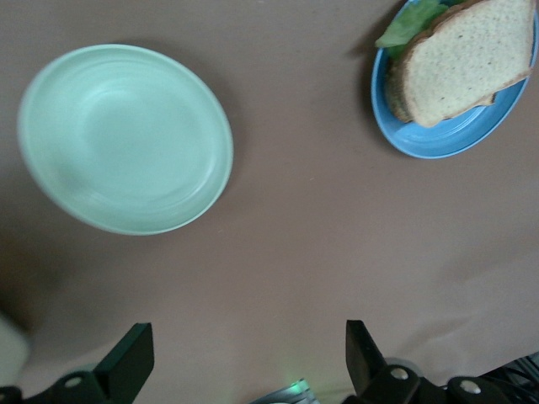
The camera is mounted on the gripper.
The approach-axis offset between the TCP and the bread slice at <472, 54> is 178 millimeters.
The bread slice at <472, 54> is positioned to the gripper's right.
On the wrist cam picture, the bread slice at <472, 54> is away from where the fingers aim, vertically, by 199 millimeters up.
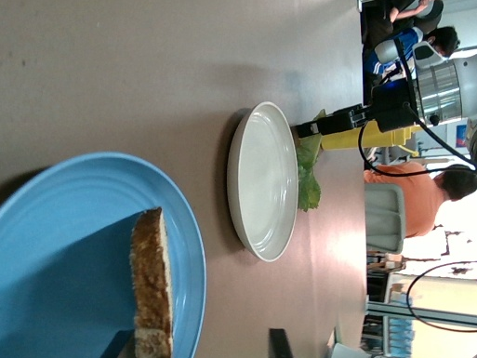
The approach-axis offset between the TCP and the blue plate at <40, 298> is 34 millimeters.
The blue plate is positioned to the gripper's left.
On the wrist cam picture, the blue plate is away from where the fingers aim, vertically, by 10 millimeters up.
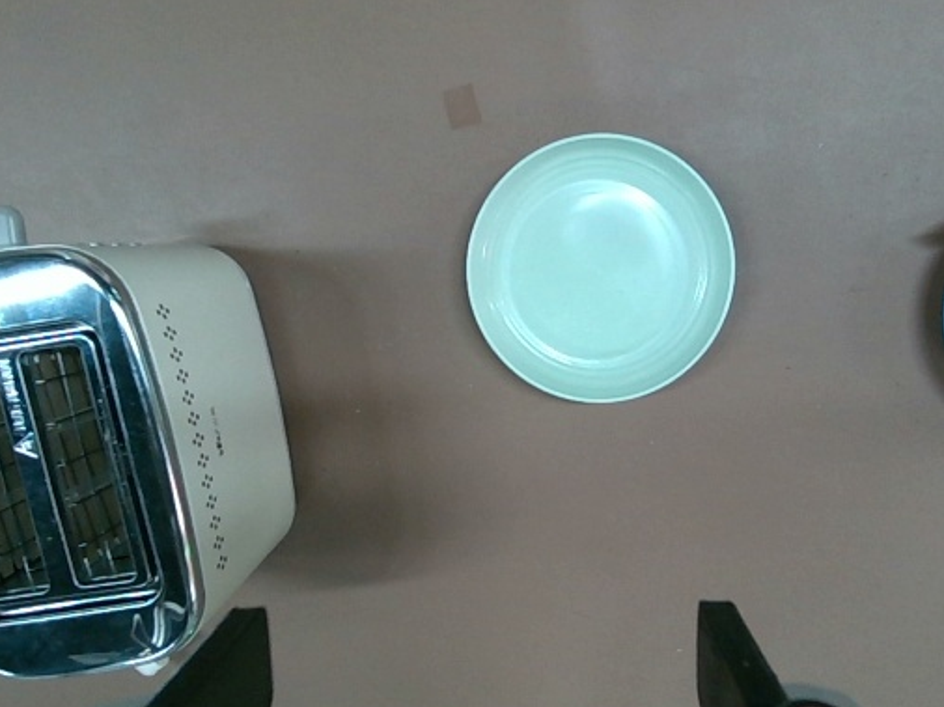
The approach-axis offset between the TCP and the toaster is 237 millimeters.
The toaster is positioned to the gripper's left.
